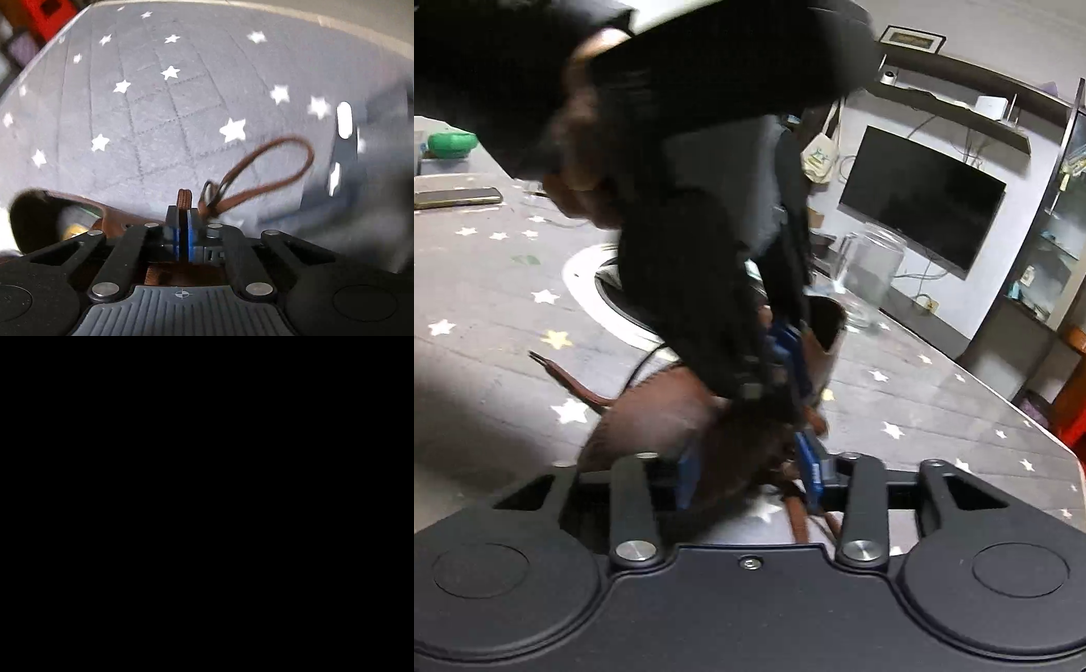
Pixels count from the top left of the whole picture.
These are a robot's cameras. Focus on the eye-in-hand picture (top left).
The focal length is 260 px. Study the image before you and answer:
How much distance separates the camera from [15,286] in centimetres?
5.1

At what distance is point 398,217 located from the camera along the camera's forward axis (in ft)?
0.604

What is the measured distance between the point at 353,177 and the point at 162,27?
13.22 inches

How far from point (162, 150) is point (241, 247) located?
0.185 metres

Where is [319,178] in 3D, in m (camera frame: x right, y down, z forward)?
(0.100, 0.010, 0.216)

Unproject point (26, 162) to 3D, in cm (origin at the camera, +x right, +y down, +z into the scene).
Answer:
(-23.5, -0.4, 28.5)

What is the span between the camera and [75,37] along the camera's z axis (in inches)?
16.01

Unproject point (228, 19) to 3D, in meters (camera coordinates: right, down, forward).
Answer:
(0.035, -0.216, 0.340)

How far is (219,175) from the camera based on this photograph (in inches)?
9.26

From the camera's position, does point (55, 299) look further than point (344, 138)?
No

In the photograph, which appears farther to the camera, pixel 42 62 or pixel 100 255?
pixel 42 62

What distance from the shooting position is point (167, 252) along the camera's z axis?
0.100m

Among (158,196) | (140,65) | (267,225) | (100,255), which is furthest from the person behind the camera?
(140,65)

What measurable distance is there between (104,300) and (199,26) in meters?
0.374

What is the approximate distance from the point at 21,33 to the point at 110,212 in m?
1.993

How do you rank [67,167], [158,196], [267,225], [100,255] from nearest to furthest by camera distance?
[100,255] → [267,225] → [158,196] → [67,167]

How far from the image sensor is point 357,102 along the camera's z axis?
0.242 metres

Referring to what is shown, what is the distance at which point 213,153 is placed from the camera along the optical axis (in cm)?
24.6

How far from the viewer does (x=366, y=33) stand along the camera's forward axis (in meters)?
0.288

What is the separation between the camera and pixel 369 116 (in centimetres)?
23.2

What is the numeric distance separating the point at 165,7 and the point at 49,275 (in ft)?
1.488

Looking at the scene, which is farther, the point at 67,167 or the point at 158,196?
the point at 67,167

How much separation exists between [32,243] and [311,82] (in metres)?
0.309
